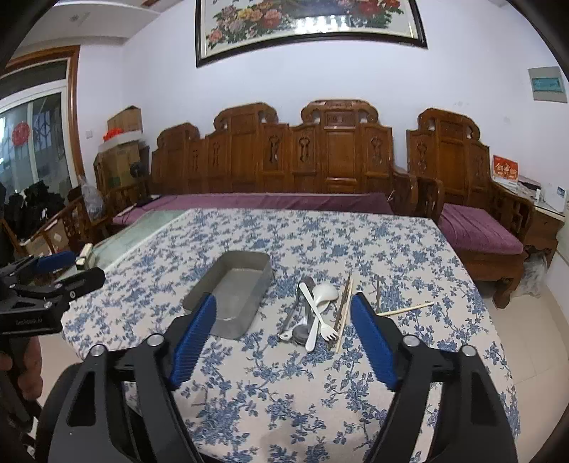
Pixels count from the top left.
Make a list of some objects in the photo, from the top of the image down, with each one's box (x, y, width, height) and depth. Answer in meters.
- carved wooden sofa: [150, 100, 268, 115]; 1.314 m
- cardboard box: [107, 106, 36, 26]; 1.562 m
- cardboard box: [94, 141, 46, 53]; 1.513 m
- wooden armchair: [388, 166, 31, 50]; 0.901 m
- wooden armchair: [104, 177, 45, 41]; 1.491 m
- purple seat cushion: [113, 193, 280, 32]; 1.174 m
- gray plastic tray: [182, 251, 91, 88]; 0.493 m
- white plastic fork: [299, 282, 40, 59]; 0.345 m

